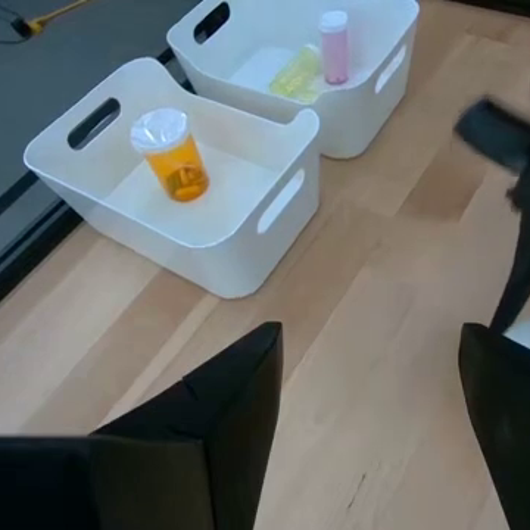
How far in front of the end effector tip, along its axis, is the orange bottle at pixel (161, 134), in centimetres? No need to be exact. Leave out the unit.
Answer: 27
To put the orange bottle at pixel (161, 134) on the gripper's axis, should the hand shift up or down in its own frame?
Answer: up
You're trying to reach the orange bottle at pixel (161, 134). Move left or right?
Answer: left
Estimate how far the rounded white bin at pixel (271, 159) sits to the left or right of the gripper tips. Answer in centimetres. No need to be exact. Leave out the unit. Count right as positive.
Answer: -6
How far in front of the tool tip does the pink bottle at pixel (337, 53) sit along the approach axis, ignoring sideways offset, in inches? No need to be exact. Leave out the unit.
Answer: 16
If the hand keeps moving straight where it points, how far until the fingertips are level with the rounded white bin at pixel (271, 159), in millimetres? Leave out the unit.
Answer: 322
